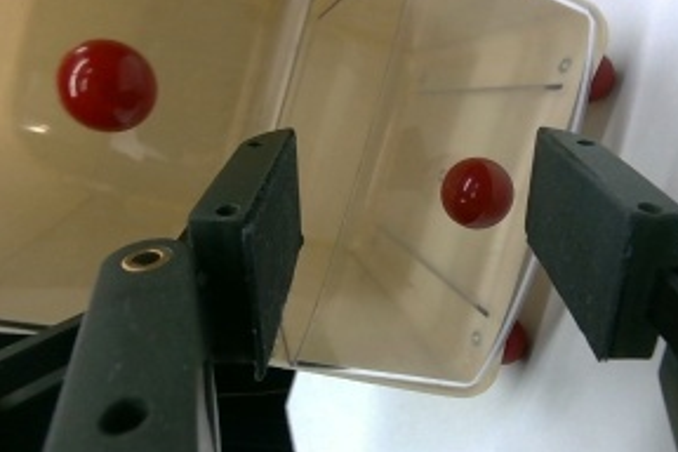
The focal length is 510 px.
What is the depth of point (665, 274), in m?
0.075
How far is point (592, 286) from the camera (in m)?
0.085
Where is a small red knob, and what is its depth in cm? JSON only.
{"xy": [476, 191], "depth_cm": 12.1}
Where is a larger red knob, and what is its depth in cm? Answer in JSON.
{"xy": [107, 85], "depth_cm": 9.2}
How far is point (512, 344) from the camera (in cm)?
17.5
